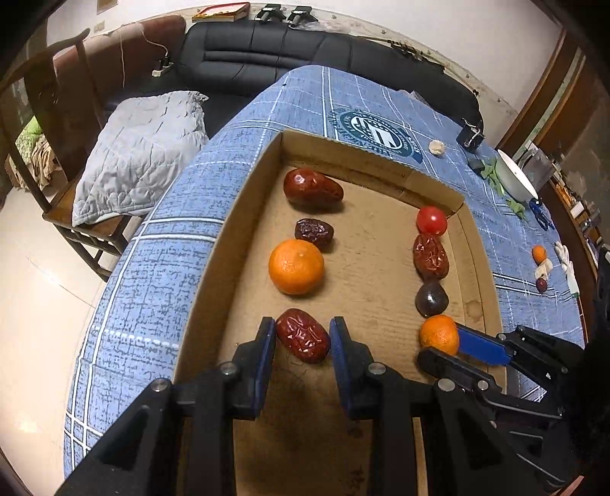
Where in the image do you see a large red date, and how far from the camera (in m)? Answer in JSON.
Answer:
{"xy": [312, 188], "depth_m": 0.159}

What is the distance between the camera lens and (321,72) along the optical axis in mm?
384

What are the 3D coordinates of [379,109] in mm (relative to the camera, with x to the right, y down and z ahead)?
(145, -286, 352)

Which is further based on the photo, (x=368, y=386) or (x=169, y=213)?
(x=169, y=213)

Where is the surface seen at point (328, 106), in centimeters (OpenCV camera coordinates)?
(4.2, -24.2, 30.3)

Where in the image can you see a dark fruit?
(541, 284)

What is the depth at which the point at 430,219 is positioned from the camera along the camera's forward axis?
181 mm

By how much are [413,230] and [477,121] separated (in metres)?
1.392

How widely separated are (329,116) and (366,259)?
0.234 m

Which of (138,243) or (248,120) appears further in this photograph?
(248,120)

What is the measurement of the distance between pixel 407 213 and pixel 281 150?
0.132 meters

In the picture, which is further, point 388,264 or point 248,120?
point 248,120

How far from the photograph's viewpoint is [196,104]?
0.600m

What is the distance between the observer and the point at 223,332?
122mm

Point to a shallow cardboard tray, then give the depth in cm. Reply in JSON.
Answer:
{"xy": [214, 267], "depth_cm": 10.9}

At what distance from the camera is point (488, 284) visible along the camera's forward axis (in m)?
0.151

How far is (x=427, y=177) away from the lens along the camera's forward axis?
0.617 feet

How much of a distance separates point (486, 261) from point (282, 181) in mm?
194

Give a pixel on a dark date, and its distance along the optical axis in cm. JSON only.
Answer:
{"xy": [315, 233], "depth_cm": 15.0}

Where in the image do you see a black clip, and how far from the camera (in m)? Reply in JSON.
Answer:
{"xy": [471, 136], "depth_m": 0.358}

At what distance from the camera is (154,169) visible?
430 mm

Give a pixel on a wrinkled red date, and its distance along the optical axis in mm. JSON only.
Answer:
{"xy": [303, 336], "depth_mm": 109}

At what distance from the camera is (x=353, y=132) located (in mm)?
273
